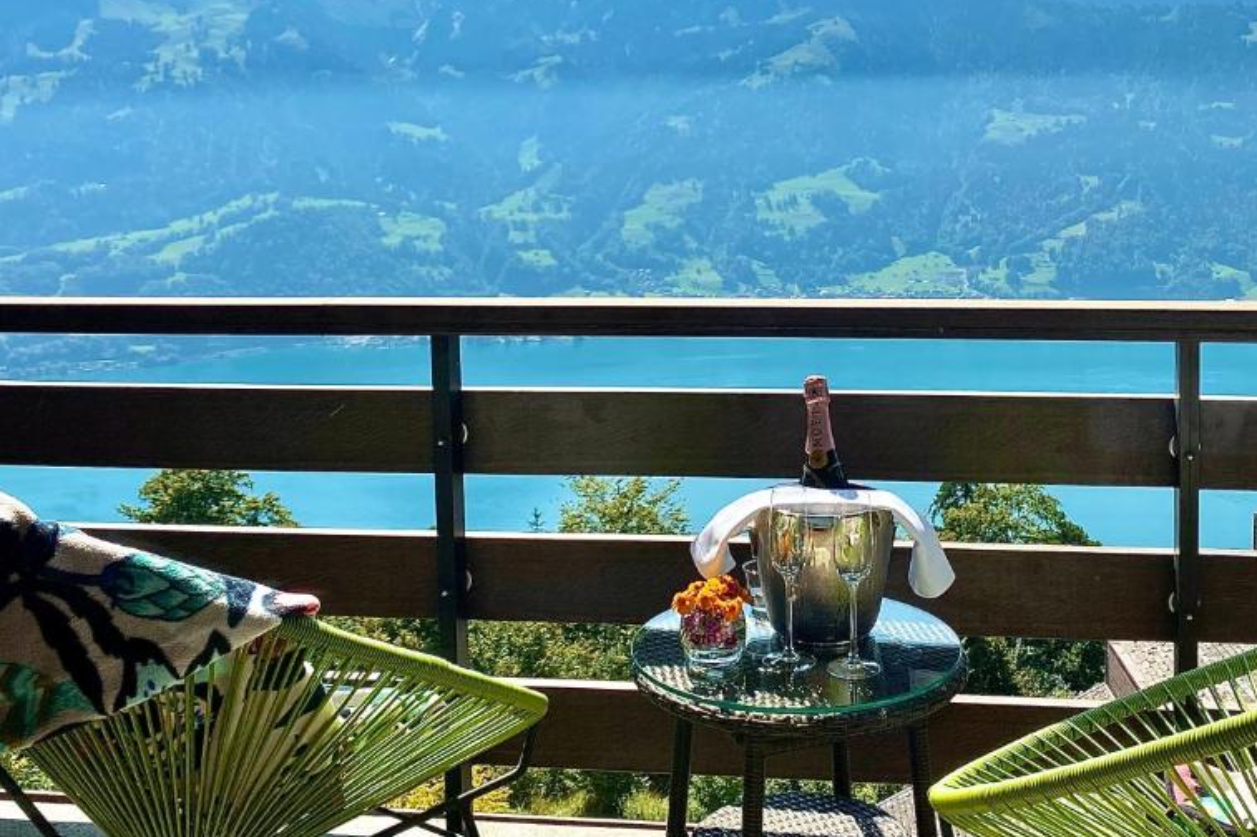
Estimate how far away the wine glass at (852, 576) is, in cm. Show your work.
Edge pixels: (846, 517), (856, 681)
Physical size ~ 21.5 cm
Apparent size = sqrt((856 - 846)**2 + (681 - 517)**2) = 164 px
Focal length ~ 1470 px
Depth = focal length * physical size / apparent size = 1470 * 21.5 / 164 = 192.7 cm
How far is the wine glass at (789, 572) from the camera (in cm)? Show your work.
Edge pixels: (789, 508), (788, 664)
Physical size ~ 20.3 cm
Apparent size = sqrt((789 - 788)**2 + (664 - 508)**2) = 156 px
Depth = focal length * physical size / apparent size = 1470 * 20.3 / 156 = 191.3 cm
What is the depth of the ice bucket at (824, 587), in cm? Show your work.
Edge pixels: (847, 515), (847, 646)
Physical size ~ 17.3 cm
Apparent size = 646 - 515 = 131 px
Depth = focal length * physical size / apparent size = 1470 * 17.3 / 131 = 194.1 cm
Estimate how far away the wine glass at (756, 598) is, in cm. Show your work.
Edge pixels: (753, 557), (773, 639)
Physical size ~ 11.6 cm
Apparent size = sqrt((773 - 753)**2 + (639 - 557)**2) = 84 px
Depth = focal length * physical size / apparent size = 1470 * 11.6 / 84 = 203.0 cm
